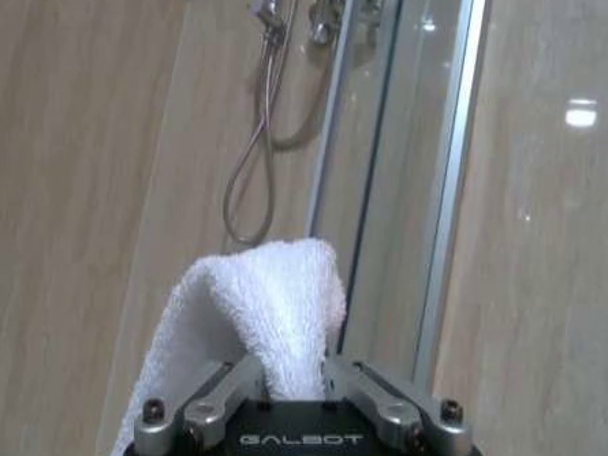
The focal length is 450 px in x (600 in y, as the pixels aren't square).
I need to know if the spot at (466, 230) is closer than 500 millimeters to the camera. No
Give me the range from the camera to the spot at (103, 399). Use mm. I'd estimate 1194 millimeters.
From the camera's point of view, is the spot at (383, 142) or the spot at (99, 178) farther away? That would be the spot at (99, 178).
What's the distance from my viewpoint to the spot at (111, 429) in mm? 1155 millimeters.
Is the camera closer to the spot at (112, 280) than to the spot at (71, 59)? No
